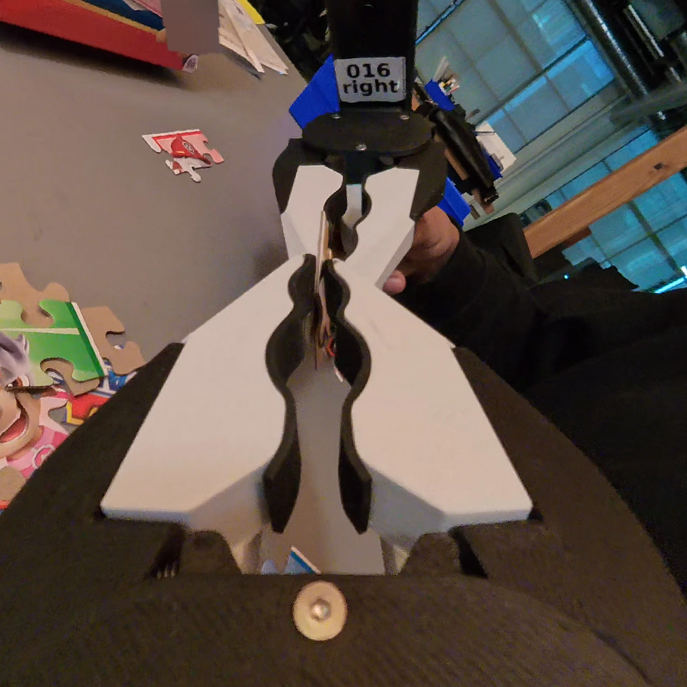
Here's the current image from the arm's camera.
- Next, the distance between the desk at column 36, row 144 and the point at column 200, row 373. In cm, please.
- 20.9 cm.
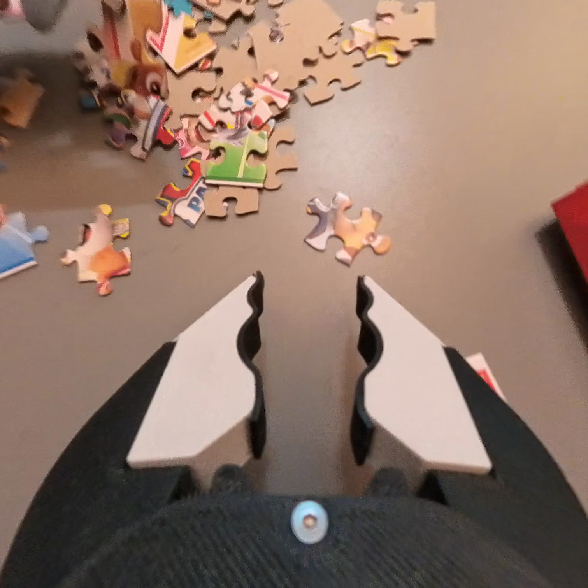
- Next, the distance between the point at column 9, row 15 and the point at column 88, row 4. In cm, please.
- 6.0 cm.
